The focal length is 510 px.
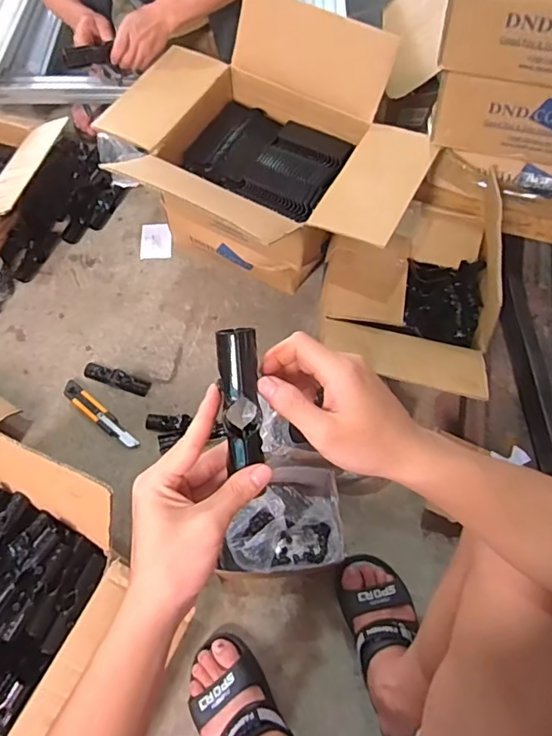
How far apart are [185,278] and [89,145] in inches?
17.95

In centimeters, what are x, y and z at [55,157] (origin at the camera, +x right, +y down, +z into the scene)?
(-48.2, -45.9, 112.4)

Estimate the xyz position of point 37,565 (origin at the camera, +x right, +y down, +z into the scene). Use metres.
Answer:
(-0.318, 0.264, 0.686)

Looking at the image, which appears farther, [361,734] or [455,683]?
[361,734]

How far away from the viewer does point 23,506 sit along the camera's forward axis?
72.3 centimetres

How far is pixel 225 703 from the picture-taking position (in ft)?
2.337

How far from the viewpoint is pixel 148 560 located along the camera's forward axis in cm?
35.5

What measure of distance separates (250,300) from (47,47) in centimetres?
84.7

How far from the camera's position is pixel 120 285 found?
42.75 inches

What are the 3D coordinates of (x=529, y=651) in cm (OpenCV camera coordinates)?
(21.7, 24.3, 44.1)

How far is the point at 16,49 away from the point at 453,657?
4.923 feet

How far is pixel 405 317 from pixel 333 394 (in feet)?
1.893

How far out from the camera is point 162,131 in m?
0.914

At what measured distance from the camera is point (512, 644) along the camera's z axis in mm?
444

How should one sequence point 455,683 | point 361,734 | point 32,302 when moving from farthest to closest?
point 32,302
point 361,734
point 455,683

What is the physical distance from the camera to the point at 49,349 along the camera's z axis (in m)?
1.021

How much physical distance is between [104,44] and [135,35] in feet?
0.197

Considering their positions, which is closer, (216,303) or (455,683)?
(455,683)

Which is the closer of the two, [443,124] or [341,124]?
[443,124]

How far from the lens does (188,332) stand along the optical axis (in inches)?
40.72

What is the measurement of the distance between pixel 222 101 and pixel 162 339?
48.8cm

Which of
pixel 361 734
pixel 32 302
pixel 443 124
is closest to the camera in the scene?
pixel 361 734

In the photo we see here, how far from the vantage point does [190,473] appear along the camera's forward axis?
401 mm
